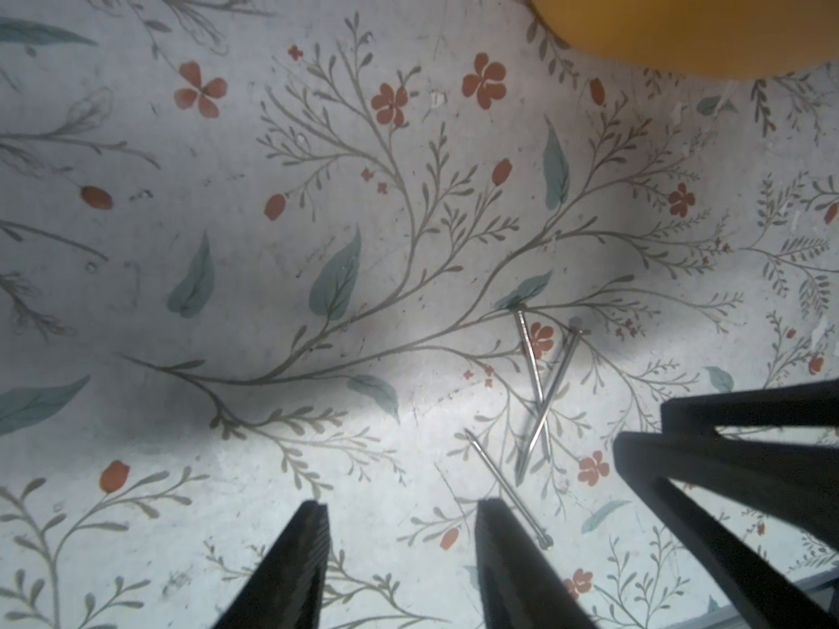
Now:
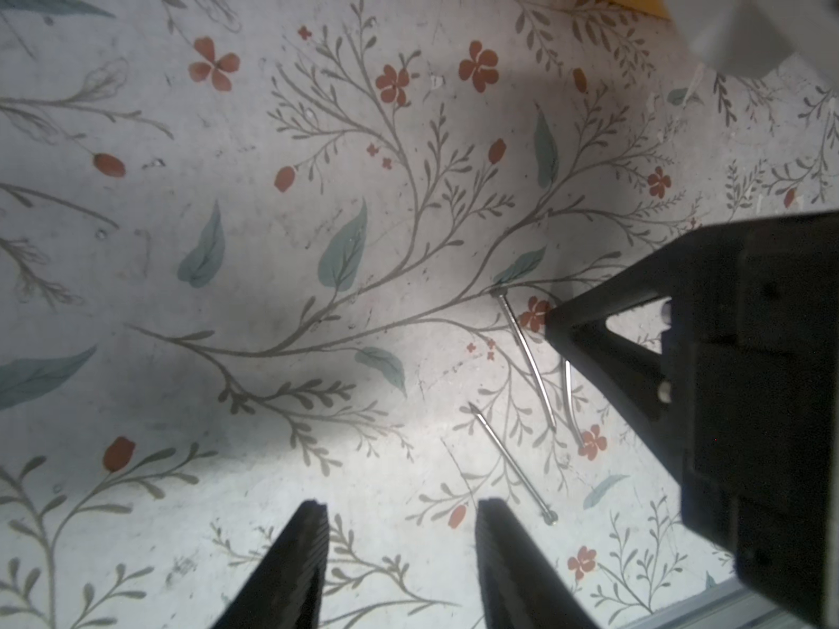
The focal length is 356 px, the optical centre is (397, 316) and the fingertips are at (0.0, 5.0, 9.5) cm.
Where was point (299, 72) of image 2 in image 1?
[290, 94]
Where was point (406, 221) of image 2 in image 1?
[401, 247]
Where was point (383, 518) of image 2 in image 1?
[374, 539]
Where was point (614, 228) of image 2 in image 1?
[628, 251]
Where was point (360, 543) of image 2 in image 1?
[351, 562]
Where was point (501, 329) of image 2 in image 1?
[500, 355]
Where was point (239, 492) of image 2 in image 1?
[231, 513]
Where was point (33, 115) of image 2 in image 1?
[19, 149]
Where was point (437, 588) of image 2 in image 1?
[428, 604]
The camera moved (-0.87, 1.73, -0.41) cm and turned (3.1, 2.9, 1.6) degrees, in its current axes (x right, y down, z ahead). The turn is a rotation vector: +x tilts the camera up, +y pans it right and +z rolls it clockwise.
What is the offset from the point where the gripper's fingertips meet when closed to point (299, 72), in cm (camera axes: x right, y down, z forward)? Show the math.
In image 1: (290, 94)
Lens distortion: small
Corrected for the turn = (290, 94) rotated by (-3.1, -2.9, -1.6) degrees = (268, 120)
Shift in y = 120 - 72 = 48 px
Pixels from centre = 120 - 316 = -196 px
Depth = (focal length × move down - pixels from centre × move ahead) / shift = (356 × 1.73 - (-196) × (-0.41)) / 48 = (615.88 - 80.36) / 48 = 535.52 / 48 = 11.2 cm
Right of the camera ≈ -3.1 cm
Down from the camera ≈ -7.2 cm
Offset = (right, down, depth) - fingertips = (-3.1, -7.2, 11.2) - (0.0, 5.0, 9.5) = (-3.1, -12.2, 1.7) cm
Between the fingers? no
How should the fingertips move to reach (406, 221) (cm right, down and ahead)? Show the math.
In image 1: (401, 247)
Lens distortion: small
Corrected for the turn = (401, 247) rotated by (-3.1, -2.9, -1.6) degrees = (381, 267)
Shift in y = 267 - 221 = 46 px
Pixels from centre = 267 - 316 = -49 px
Depth = (focal length × move down - pixels from centre × move ahead) / shift = (356 × 1.73 - (-49) × (-0.41)) / 46 = (615.88 - 20.09) / 46 = 595.79 / 46 = 13.0 cm
Right of the camera ≈ 0.3 cm
Down from the camera ≈ -3.3 cm
Offset = (right, down, depth) - fingertips = (0.3, -3.3, 13.0) - (0.0, 5.0, 9.5) = (0.3, -8.3, 3.5) cm
Between the fingers? no
